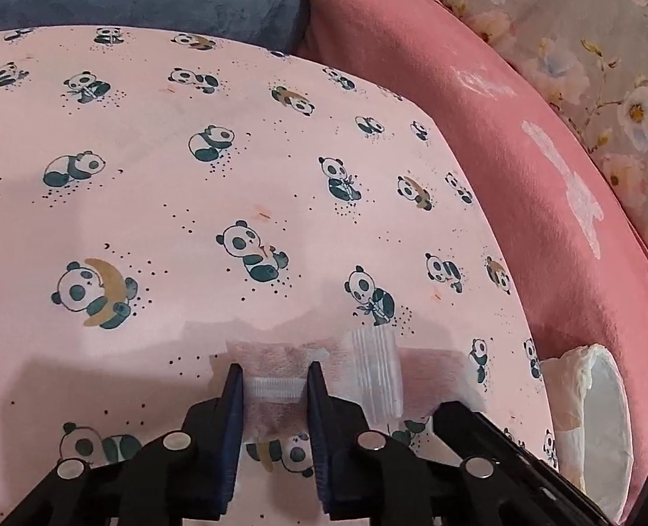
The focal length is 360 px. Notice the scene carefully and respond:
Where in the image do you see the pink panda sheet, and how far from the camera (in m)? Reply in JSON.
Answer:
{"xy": [95, 205], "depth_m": 0.138}

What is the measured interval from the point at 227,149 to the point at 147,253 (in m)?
0.083

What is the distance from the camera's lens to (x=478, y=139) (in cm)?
39.9

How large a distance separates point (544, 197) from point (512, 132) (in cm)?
9.0

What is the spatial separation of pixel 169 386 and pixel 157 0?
458 mm

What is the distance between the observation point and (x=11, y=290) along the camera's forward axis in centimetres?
10.3

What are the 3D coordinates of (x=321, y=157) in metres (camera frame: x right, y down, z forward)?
(0.000, -0.069, 0.228)

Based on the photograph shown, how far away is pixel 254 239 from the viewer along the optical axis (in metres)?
0.172

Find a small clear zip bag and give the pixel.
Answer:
(327, 367)

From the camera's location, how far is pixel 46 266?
115mm

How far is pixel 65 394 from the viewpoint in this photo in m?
0.099

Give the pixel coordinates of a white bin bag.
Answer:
[599, 425]

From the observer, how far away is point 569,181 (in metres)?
0.457

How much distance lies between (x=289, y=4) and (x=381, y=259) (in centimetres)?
51.1

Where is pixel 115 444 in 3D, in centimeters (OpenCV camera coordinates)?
(-7.4, 6.6, 10.1)

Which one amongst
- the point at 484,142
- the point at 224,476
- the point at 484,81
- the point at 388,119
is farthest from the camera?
the point at 484,81

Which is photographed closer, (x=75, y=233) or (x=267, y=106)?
(x=75, y=233)

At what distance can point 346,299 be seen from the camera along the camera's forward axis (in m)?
0.184

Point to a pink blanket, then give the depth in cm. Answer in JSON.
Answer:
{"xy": [530, 164], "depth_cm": 37.6}

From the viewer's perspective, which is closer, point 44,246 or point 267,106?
point 44,246

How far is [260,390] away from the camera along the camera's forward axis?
0.120 m
